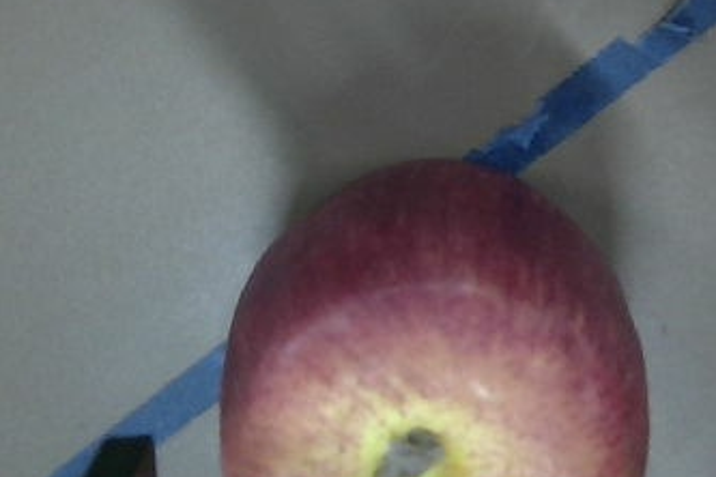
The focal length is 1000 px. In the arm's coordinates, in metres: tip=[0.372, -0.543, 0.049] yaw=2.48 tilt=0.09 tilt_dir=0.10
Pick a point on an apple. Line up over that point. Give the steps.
Apple: pixel (435, 402)
Where the gripper would land: (454, 452)
Error right in the picture: about -0.003 m
Error up in the picture: about 0.012 m
Picture right, in the arm's axes = (cos(yaw), sin(yaw)) = (cos(2.48), sin(2.48)) = (-0.789, 0.614)
Picture up, in the arm's axes = (-sin(yaw), cos(yaw)) = (-0.614, -0.789)
Move = error right * picture right + error up * picture up = -0.003 * (-0.789, 0.614) + 0.012 * (-0.614, -0.789) = (-0.005, -0.011) m
Goal = tip + move = (0.372, -0.543) + (-0.005, -0.011) = (0.367, -0.554) m
Length of the move = sqrt((-0.005)^2 + (-0.011)^2) = 0.012 m
Lined up before moving (within 0.02 m)? 0.012 < 0.02, so yes
